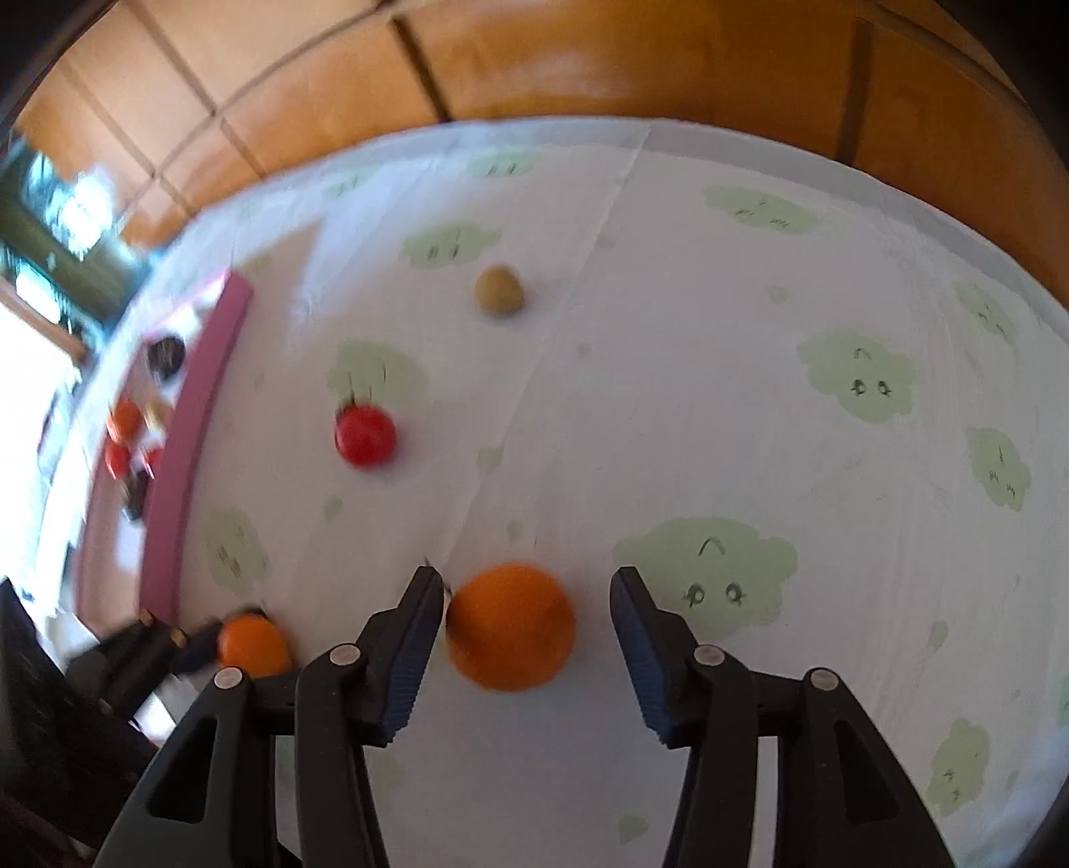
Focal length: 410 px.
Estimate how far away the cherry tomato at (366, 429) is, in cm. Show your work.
Real size ≈ 2.7 cm
Opposite edges: (366, 404), (366, 467)
Size in pixels = 467 - 404 = 63 px
Depth = focal length · real size / size in pixels = 410 · 2.7 / 63 = 17.6 cm
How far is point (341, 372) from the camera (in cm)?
20.6
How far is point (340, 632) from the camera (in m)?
0.15
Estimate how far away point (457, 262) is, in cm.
21.5
